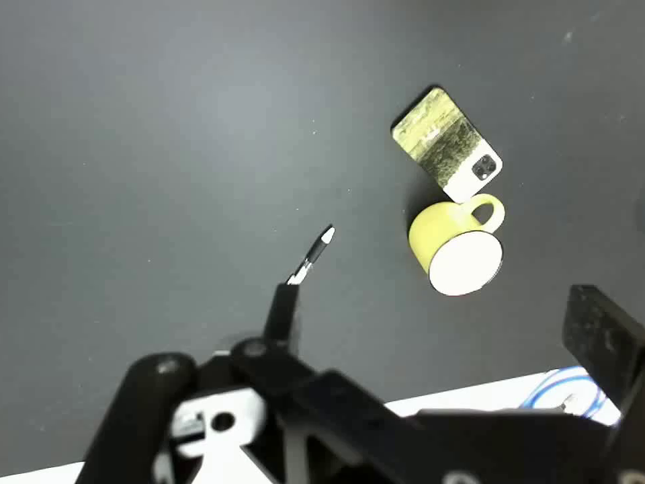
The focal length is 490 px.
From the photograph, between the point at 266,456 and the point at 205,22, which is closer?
the point at 266,456

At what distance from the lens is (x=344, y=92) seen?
1.728ft

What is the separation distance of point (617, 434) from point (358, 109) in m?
0.50

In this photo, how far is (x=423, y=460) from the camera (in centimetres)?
7.2

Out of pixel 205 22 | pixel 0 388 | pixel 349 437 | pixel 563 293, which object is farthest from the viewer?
pixel 563 293

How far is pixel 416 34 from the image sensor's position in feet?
1.68

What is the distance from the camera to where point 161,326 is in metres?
0.64

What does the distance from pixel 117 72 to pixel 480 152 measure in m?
0.41

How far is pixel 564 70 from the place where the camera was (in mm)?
570

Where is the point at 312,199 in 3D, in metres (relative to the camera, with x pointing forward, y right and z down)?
(0.589, -0.011, -0.050)

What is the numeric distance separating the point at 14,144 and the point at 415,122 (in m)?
0.41

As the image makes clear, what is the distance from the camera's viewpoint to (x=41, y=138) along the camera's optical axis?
0.49 meters

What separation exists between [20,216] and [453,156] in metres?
0.48

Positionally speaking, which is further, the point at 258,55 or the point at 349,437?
the point at 258,55

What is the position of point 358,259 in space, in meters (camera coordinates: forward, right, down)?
(0.653, 0.048, 0.024)

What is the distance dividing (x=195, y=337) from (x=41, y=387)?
203mm

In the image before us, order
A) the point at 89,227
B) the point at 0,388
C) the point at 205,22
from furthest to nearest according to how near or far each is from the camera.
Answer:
the point at 0,388
the point at 89,227
the point at 205,22

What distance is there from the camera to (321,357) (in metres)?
0.74

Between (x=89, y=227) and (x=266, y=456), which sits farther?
(x=89, y=227)

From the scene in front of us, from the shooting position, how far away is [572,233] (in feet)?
2.35

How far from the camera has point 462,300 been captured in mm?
740

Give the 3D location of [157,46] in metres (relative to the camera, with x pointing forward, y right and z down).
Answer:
(0.466, -0.153, -0.182)

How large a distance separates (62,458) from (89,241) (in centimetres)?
38.2
